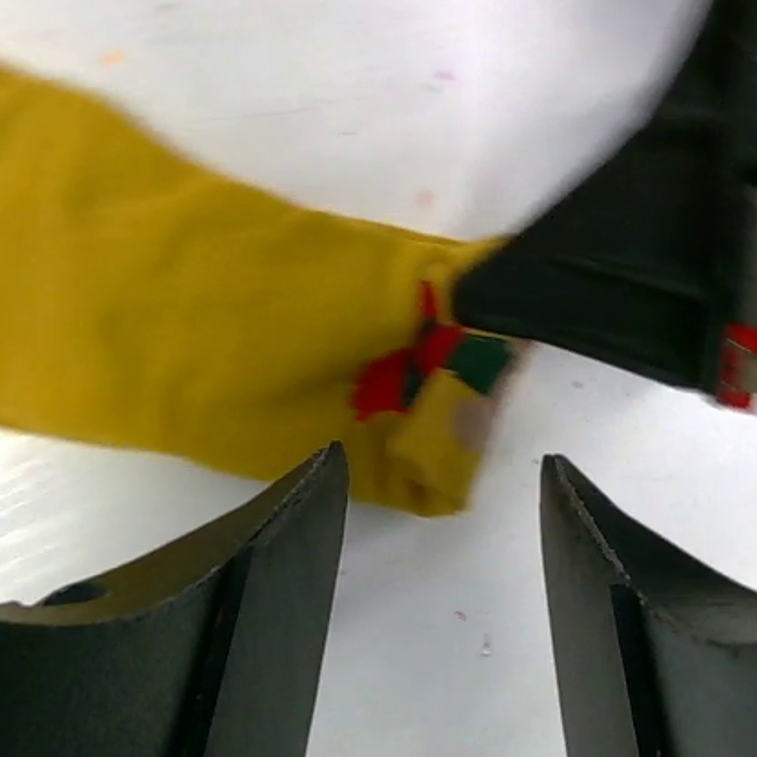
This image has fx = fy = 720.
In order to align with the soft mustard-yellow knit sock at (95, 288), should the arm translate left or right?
left
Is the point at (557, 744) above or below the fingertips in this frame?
below
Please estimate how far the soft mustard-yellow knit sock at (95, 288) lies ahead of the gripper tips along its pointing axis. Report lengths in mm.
46
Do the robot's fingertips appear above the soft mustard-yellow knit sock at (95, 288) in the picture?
no
